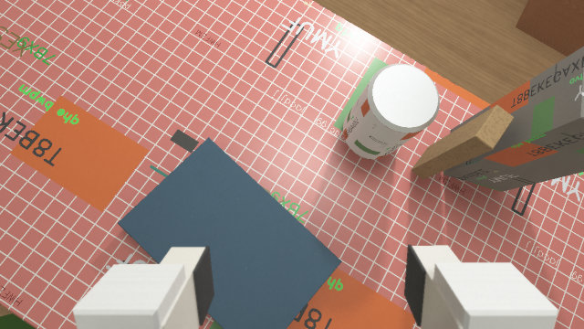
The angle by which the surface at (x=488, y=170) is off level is 90°.
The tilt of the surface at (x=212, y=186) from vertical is 90°.
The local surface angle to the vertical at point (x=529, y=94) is 0°.
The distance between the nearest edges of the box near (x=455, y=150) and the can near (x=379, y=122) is 0.032m.
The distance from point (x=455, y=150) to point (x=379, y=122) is 0.082m.
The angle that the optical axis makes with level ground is 75°.
